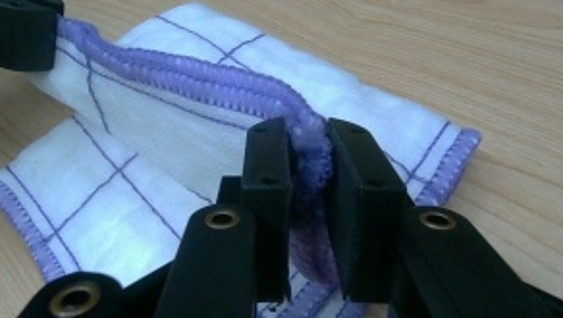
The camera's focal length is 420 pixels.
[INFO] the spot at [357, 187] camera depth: 7.3 cm
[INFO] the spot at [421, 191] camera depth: 13.3 cm
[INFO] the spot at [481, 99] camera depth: 18.2 cm
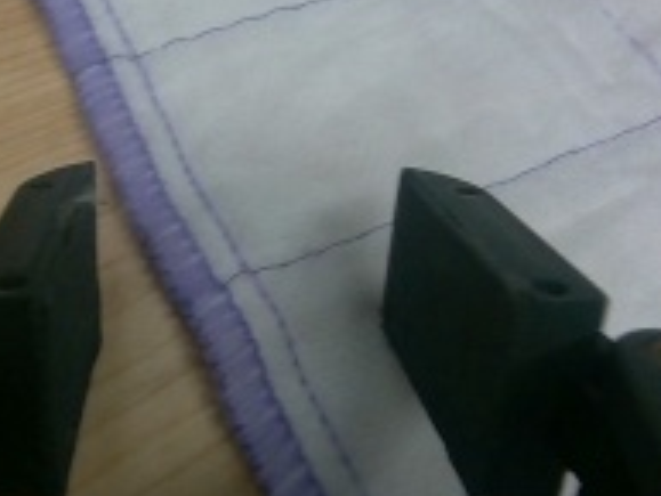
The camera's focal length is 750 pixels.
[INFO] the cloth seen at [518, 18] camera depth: 14.9 cm
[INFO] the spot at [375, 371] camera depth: 11.0 cm
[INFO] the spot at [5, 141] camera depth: 11.4 cm
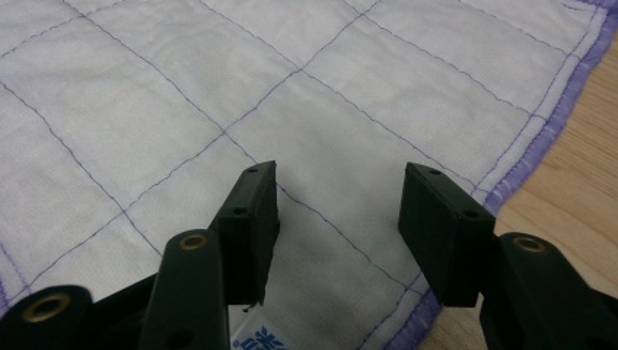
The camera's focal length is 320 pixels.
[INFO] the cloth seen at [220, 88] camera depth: 13.7 cm
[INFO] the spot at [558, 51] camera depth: 15.1 cm
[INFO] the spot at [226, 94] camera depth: 13.6 cm
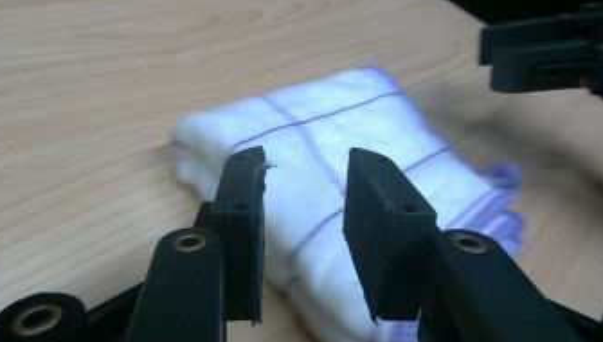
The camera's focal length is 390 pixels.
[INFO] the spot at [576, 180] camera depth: 28.9 cm
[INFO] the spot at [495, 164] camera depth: 26.6 cm
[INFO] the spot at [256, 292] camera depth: 7.8 cm
